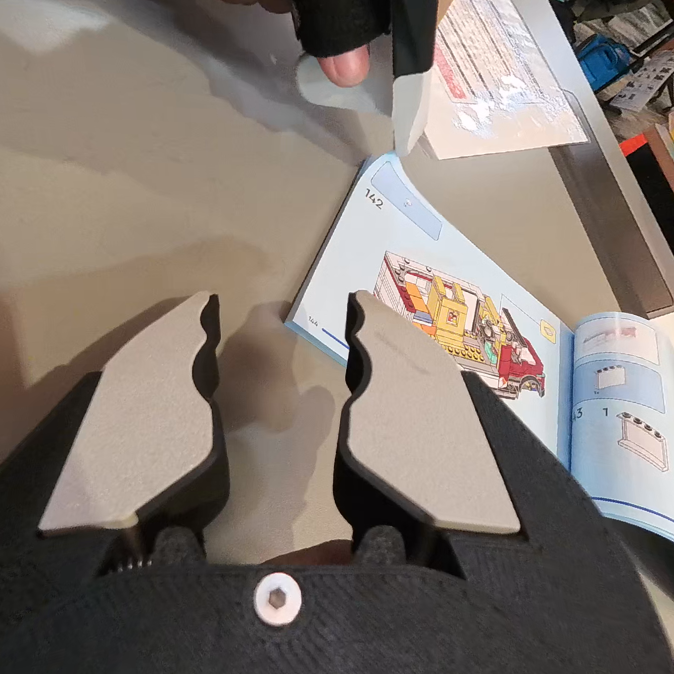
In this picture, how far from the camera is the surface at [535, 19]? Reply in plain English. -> Roughly 0.494 metres from the viewpoint.
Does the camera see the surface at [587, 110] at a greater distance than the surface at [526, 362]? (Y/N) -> Y.
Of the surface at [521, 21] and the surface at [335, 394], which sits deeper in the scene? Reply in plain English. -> I'd go with the surface at [521, 21].
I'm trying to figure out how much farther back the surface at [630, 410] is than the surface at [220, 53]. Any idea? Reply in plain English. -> Around 0.048 metres, I think.
